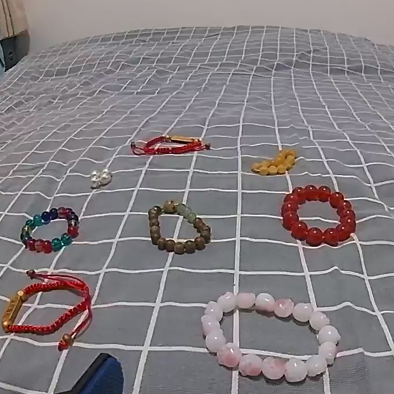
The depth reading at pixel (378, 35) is 1.09 meters.
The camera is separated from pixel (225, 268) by 0.25 meters.
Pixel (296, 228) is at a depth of 0.28 meters.
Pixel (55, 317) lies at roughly 0.21 meters from the camera.
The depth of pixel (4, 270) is 0.27 meters.
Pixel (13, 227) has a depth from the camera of 0.32 meters.
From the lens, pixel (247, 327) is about 0.19 meters away.
